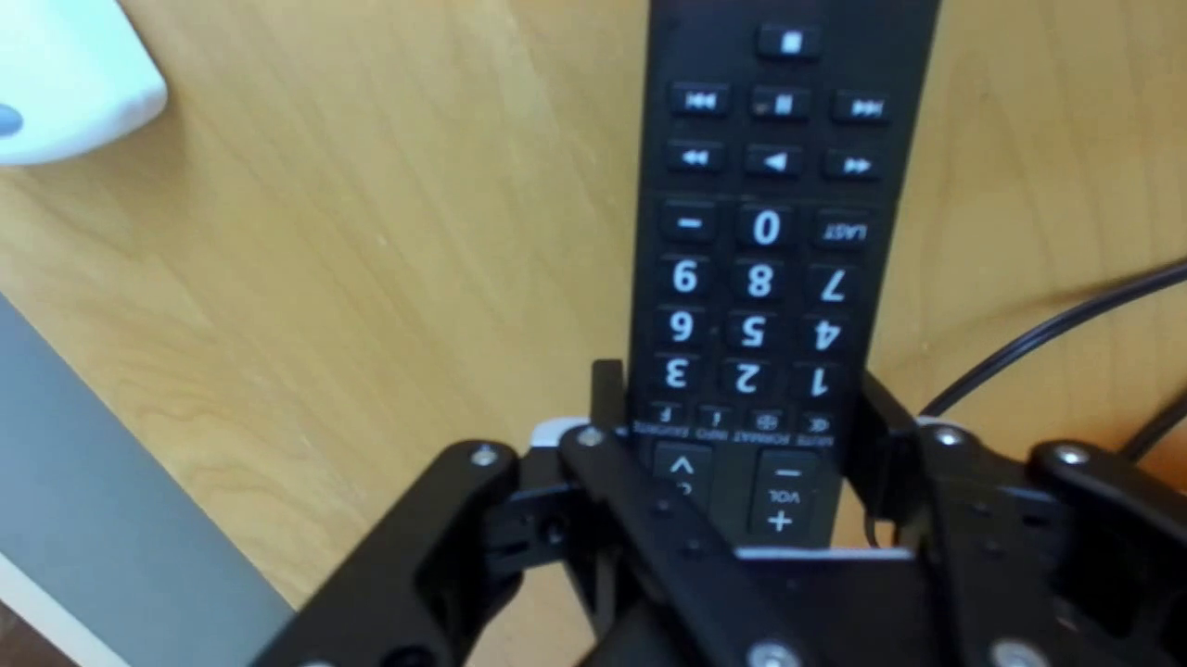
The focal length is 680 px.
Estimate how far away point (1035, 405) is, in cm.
21.2
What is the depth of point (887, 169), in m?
0.122
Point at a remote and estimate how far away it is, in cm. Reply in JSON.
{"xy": [784, 80], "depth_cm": 11.7}
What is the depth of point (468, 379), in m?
0.232
